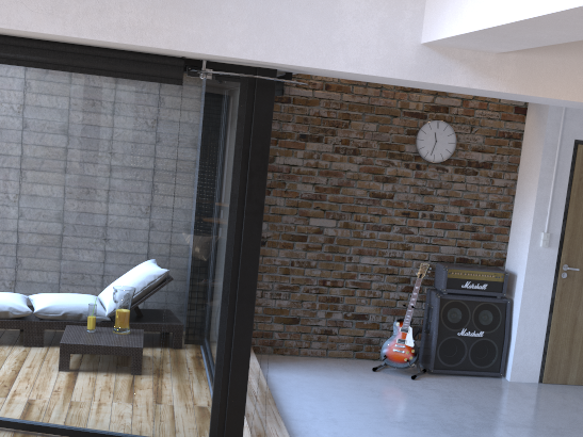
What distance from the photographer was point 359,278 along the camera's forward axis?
8220 mm

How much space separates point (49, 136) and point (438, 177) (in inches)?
159

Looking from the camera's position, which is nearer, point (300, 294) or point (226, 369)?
point (226, 369)

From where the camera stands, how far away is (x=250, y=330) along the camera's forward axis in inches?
196

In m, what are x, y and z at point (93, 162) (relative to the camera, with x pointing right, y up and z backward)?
(-1.02, 0.28, -5.05)

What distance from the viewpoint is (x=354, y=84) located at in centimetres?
803

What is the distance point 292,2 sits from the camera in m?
4.31

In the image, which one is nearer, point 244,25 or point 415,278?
point 244,25

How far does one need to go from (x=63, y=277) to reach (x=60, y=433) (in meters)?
0.86

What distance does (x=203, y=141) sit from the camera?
4.95 meters

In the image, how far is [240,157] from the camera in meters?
4.91

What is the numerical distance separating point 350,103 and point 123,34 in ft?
13.1

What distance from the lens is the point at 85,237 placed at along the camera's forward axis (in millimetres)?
5085

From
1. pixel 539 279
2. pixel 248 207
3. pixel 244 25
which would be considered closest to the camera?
pixel 244 25

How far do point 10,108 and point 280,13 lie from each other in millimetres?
1644

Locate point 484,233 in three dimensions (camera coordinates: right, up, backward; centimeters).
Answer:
(172, -13, -834)

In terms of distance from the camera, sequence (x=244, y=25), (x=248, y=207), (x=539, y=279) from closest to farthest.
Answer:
1. (x=244, y=25)
2. (x=248, y=207)
3. (x=539, y=279)

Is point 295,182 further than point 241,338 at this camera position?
Yes

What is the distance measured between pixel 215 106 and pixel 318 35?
81 centimetres

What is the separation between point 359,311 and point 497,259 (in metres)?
1.33

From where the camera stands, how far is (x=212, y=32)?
4281mm

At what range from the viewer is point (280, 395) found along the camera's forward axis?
22.9 feet

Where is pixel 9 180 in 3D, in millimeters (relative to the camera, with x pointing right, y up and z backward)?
(-1477, 191, -5124)
